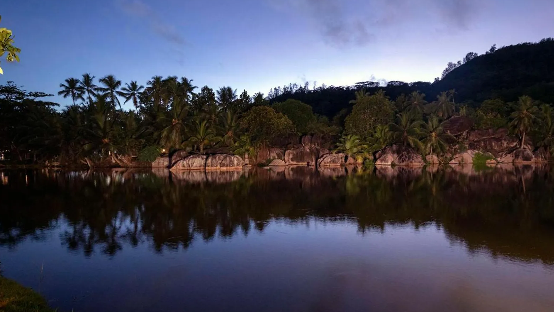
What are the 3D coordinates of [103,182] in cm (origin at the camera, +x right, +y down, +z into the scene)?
(-1486, 227, 3164)

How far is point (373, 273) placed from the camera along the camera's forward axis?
9173 mm

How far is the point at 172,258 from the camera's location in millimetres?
10670

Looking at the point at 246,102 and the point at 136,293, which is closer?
the point at 136,293

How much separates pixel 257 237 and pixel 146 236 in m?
4.04

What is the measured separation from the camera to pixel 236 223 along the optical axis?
15125 mm

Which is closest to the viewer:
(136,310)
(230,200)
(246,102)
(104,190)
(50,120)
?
(136,310)

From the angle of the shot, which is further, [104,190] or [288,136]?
[288,136]

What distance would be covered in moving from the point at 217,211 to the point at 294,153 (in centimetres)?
3922

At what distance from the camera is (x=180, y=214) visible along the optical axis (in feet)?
56.1

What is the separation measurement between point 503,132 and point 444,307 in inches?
2331

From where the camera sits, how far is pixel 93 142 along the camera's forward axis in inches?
1883

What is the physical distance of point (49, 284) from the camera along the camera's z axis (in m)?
8.79

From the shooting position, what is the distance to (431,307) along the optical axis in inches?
281

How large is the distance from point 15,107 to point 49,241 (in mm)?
54549

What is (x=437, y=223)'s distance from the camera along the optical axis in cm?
1470

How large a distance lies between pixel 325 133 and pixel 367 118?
781 centimetres

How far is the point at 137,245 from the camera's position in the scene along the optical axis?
39.8 feet

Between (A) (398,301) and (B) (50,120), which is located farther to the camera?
(B) (50,120)

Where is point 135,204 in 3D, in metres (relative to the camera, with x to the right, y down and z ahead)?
(-7.72, 2.63, 20.08)

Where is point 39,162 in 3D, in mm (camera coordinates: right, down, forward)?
(-34609, 910, 54139)

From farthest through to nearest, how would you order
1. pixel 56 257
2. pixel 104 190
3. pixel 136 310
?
pixel 104 190 → pixel 56 257 → pixel 136 310

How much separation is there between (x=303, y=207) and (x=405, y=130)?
134 ft
